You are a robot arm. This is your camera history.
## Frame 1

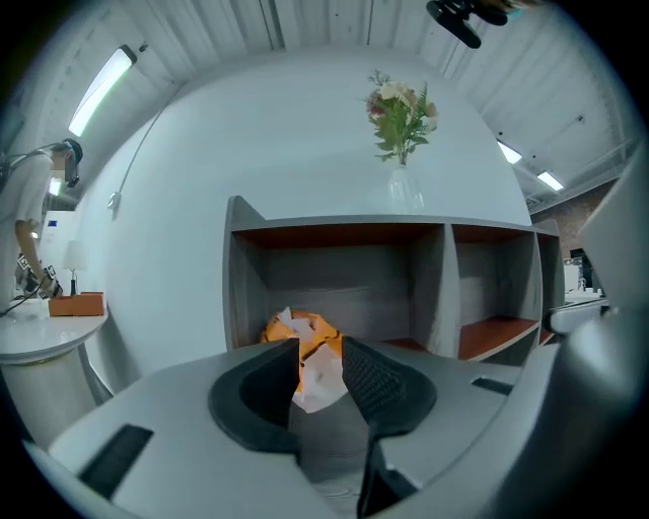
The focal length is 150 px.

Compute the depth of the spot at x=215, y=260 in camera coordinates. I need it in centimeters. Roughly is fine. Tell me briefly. I'd estimate 33 centimeters.
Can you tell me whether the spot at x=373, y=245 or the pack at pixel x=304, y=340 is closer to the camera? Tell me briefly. Going with the pack at pixel x=304, y=340.
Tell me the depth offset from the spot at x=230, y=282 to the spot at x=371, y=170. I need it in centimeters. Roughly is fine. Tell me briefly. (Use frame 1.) By about 16 centimeters.
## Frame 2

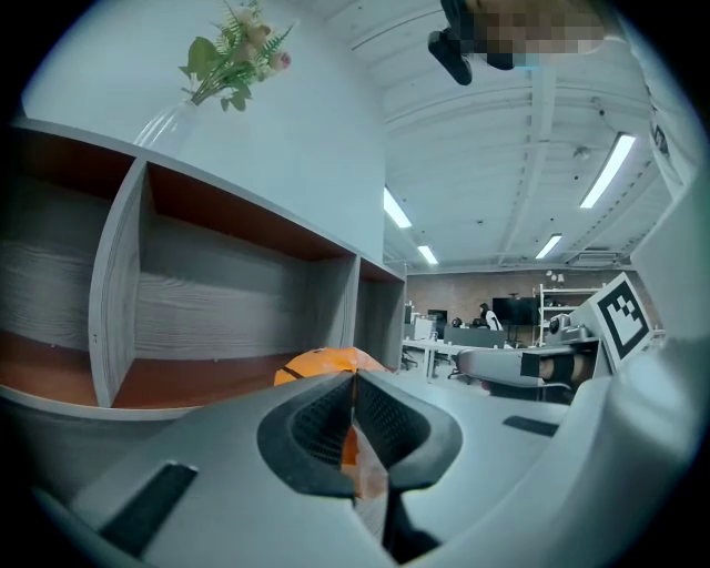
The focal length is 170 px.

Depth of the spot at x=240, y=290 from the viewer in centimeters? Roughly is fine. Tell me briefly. Its depth is about 25 centimeters.
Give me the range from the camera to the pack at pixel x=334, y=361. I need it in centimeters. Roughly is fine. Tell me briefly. That's 11 centimeters.
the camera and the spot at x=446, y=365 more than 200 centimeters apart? yep
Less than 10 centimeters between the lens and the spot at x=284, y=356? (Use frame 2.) nope
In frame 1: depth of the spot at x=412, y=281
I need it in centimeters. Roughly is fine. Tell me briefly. Its depth is about 29 centimeters.
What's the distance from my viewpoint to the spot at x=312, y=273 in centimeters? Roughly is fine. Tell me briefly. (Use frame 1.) The depth is 31 centimeters.
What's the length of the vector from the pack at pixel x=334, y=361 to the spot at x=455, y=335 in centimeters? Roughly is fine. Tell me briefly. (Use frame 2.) The distance is about 253 centimeters.
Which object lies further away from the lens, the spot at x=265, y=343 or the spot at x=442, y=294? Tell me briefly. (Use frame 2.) The spot at x=442, y=294 is further.
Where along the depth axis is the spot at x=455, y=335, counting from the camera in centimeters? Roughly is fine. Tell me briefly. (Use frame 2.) 210 centimeters or so.
